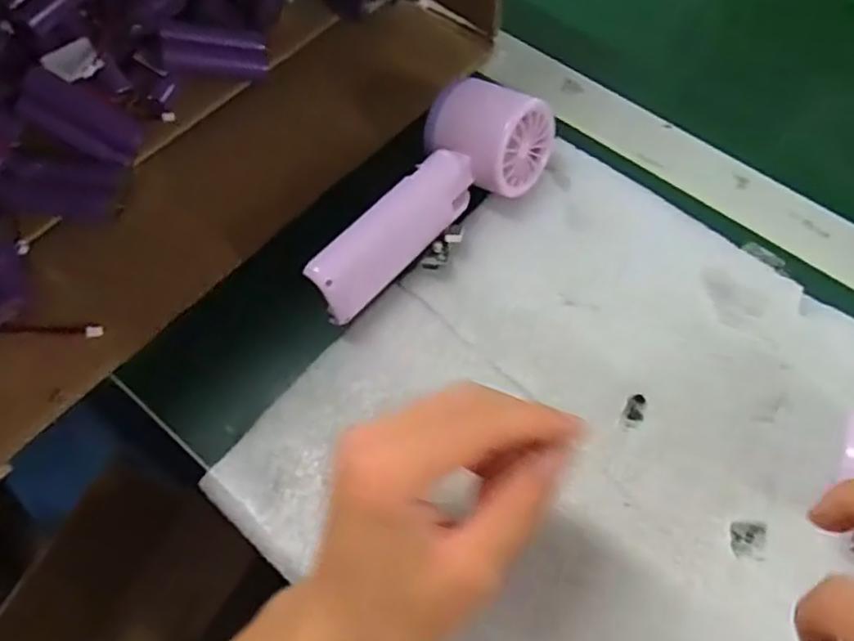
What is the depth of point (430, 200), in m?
0.319
